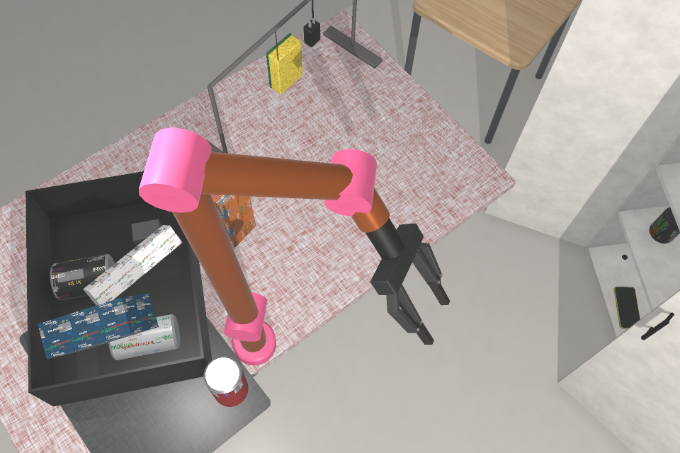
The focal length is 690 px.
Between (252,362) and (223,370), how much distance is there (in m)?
0.11

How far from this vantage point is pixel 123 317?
1156 mm

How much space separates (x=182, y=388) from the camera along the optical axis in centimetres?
130.2

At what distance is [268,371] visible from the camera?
7.163ft

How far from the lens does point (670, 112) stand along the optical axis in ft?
5.58

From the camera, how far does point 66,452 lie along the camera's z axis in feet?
4.10

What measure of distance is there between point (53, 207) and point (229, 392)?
558 mm

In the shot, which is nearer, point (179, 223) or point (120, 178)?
point (179, 223)

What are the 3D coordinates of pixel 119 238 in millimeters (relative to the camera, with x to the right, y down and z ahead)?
(-459, 26, 1431)

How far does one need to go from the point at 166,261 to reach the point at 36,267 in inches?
9.62

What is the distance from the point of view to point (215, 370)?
3.923 feet

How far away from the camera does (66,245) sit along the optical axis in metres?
1.42

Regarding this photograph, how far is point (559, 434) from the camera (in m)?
2.12

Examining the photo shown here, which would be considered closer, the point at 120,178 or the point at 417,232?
the point at 417,232

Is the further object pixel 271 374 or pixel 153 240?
pixel 271 374

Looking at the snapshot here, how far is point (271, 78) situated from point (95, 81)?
144.8 centimetres

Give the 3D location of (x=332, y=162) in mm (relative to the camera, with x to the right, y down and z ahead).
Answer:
(-10, -87, 935)

